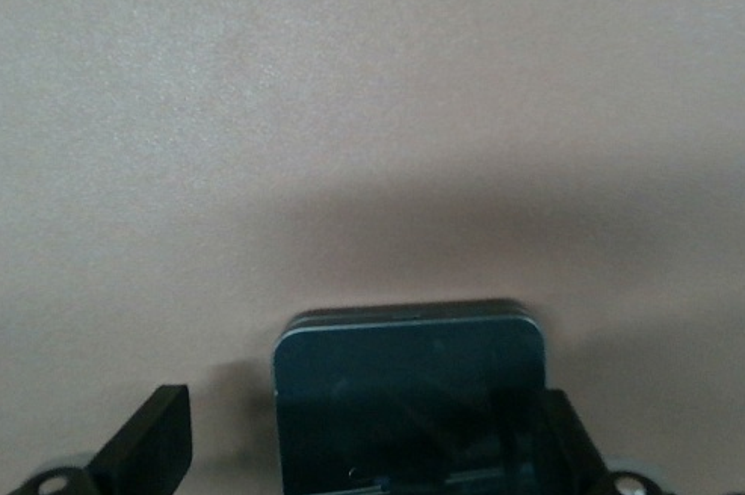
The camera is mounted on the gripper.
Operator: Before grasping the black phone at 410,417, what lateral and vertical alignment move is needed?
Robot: 1.2 cm to the right / 0.1 cm down.
